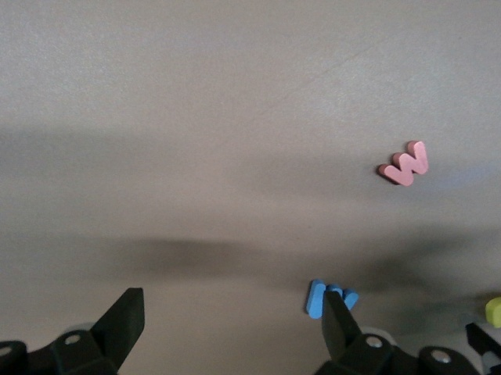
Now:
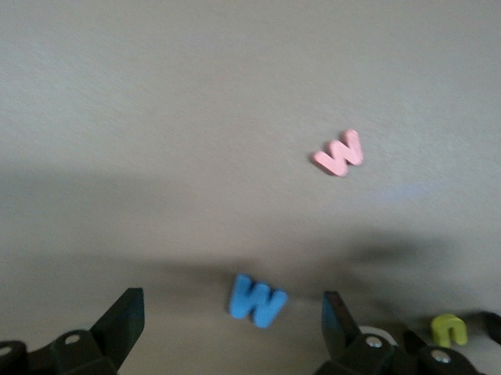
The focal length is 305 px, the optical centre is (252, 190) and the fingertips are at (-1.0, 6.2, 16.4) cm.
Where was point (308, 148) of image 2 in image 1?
[375, 161]
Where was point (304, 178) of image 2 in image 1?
[372, 189]
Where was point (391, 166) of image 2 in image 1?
[455, 171]
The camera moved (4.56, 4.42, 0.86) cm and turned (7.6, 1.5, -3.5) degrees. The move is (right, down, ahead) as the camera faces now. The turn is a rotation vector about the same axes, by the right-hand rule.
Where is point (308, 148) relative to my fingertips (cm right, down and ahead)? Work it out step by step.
Same point in image 1: (375, 161)
Lens distortion: small
Without the rotation = (375, 161) rotated by (-7.6, -1.5, 3.5) degrees = (366, 209)
Parallax in y = 209 - 148 = 61 px
Pixels from centre = 209 - 190 = 19 px
Depth = (focal length × move down - pixels from centre × move ahead) / parallax = (305 × 4.42 - 19 × 0.86) / 61 = (1348.1 - 16.34) / 61 = 1331.76 / 61 = 21.8 cm
Right of the camera = (x - centre x) × depth / focal length = (308 - 252) × 21.8 / 305 = 4.0 cm
Down from the camera = (y - centre y) × depth / focal length = (148 - 190) × 21.8 / 305 = -3.0 cm
From the fingertips = (right, down, depth) - fingertips = (4.0, -3.0, 21.8) - (-1.0, 6.2, 16.4) = (5.0, -9.2, 5.4) cm
Between the fingers? no
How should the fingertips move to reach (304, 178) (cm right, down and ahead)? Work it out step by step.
Same point in image 1: (372, 189)
Lens distortion: small
Without the rotation = (372, 189) rotated by (-7.6, -1.5, 3.5) degrees = (363, 237)
Parallax in x = 363 - 304 = 59 px
Pixels from centre = 363 - 252 = 111 px
Depth = (focal length × move right - pixels from centre × move ahead) / parallax = (305 × 4.56 - 111 × 0.86) / 59 = (1390.8 - 95.46) / 59 = 1295.34 / 59 = 22.0 cm
Right of the camera = (x - centre x) × depth / focal length = (304 - 252) × 22.0 / 305 = 3.8 cm
Down from the camera = (y - centre y) × depth / focal length = (178 - 190) × 22.0 / 305 = -0.9 cm
From the fingertips = (right, down, depth) - fingertips = (3.8, -0.9, 22.0) - (-1.0, 6.2, 16.4) = (4.8, -7.1, 5.6) cm
Between the fingers? no
